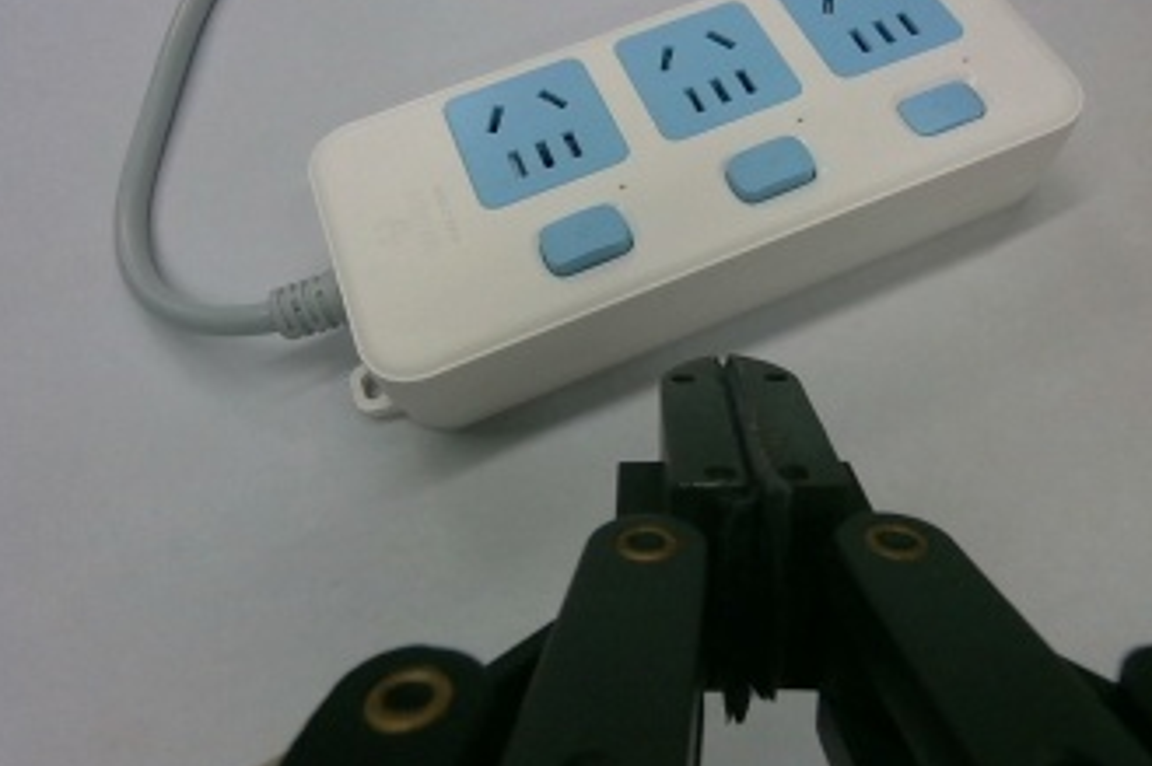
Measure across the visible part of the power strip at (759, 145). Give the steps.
True size ≈ 16.5 cm
Opposite edges: (345, 296), (1042, 43)
Size in pixels = √((1042 - 345)² + (296 - 43)²) = 741 px
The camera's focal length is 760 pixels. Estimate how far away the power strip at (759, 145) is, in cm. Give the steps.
Depth = focal length × true size / size in pixels = 760 × 16.5 / 741 = 16.9 cm
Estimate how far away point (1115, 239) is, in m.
0.18
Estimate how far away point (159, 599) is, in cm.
15.8
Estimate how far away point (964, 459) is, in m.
0.16
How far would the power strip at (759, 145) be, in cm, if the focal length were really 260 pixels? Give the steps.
Depth = focal length × true size / size in pixels = 260 × 16.5 / 741 = 5.8 cm
